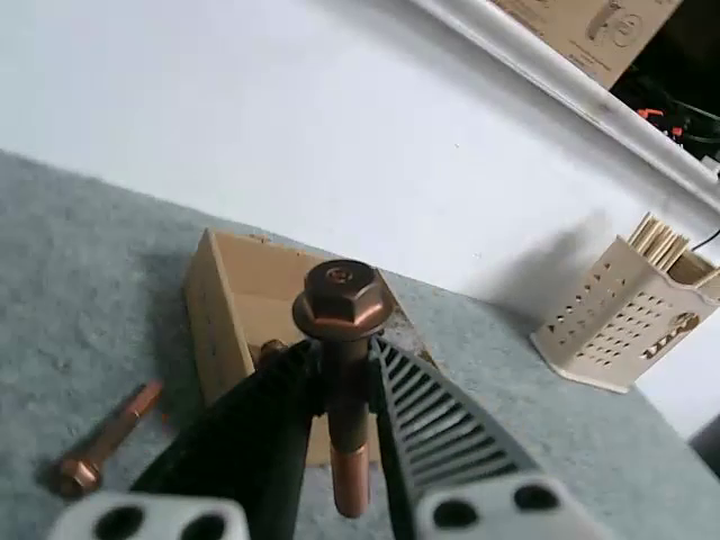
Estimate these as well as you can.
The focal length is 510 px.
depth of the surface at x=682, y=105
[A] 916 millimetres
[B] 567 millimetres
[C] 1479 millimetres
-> [B] 567 millimetres
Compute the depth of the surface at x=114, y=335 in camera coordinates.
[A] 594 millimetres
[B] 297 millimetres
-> [B] 297 millimetres
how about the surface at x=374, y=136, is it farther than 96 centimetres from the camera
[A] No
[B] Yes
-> [A] No
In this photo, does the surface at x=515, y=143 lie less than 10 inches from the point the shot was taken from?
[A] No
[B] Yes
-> [A] No
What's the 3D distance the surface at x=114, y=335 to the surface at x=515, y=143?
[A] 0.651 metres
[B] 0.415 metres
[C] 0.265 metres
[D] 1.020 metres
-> [B] 0.415 metres
